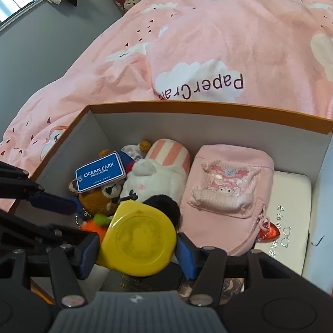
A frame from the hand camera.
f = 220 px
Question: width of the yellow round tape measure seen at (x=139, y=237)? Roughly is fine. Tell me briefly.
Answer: I'd say 0.04 m.

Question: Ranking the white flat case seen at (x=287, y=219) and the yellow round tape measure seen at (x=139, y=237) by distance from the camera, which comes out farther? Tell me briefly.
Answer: The white flat case is more distant.

